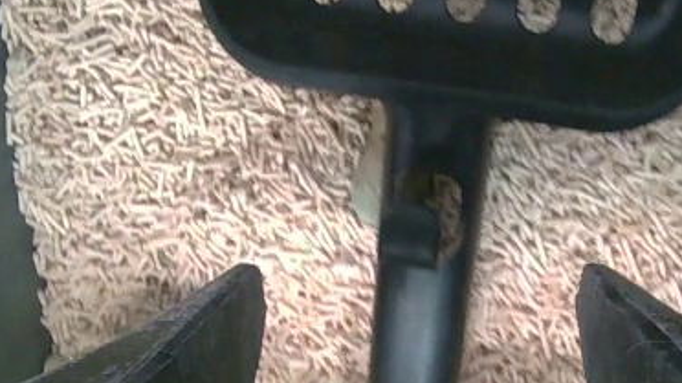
How big is the gap between the gripper tips and the handle located at x=435, y=164?
1. 3.8 inches
2. 0.9 inches
3. 1.5 inches
4. 2.4 inches
2. 0.9 inches
What is the Euclidean distance from the gripper fingertips to the black slotted scoop located at x=448, y=76?
1. 0.4 inches
2. 0.8 inches
3. 1.6 inches
4. 0.2 inches
3. 1.6 inches
